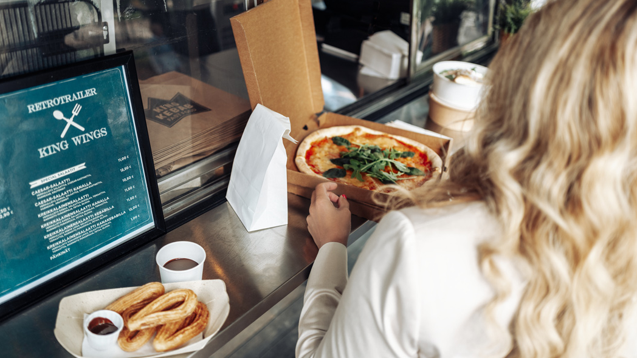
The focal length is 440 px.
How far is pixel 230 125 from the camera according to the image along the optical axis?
50.6 inches

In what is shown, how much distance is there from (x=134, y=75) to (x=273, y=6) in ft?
1.48

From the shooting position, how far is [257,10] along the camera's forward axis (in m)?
1.12

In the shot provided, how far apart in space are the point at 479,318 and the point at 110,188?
0.75 m

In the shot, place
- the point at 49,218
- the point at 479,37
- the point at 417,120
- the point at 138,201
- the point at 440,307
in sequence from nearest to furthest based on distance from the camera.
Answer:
1. the point at 440,307
2. the point at 49,218
3. the point at 138,201
4. the point at 417,120
5. the point at 479,37

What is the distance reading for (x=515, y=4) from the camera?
2184mm

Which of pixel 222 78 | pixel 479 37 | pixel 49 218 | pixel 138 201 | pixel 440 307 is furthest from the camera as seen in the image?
pixel 479 37

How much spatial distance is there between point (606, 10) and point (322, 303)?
663 mm

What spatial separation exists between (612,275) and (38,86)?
97 centimetres

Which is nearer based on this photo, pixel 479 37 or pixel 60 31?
pixel 60 31

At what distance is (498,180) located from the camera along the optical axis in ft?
1.92

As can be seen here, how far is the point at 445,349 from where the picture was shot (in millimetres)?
664

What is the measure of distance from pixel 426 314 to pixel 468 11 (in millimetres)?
1946

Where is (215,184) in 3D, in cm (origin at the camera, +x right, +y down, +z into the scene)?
(-29, 2, 126)

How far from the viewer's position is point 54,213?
2.76ft

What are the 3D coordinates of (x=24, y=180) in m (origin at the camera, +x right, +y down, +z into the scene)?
(-0.53, 0.00, 0.79)

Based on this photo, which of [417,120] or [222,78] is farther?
[417,120]

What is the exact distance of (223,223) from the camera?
1.15 m

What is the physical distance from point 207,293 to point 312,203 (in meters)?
0.35

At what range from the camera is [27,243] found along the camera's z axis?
2.68ft

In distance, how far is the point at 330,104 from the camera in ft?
6.38

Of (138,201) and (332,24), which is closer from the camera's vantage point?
(138,201)

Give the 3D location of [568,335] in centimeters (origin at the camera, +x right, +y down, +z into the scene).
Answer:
(36, 23, 65)
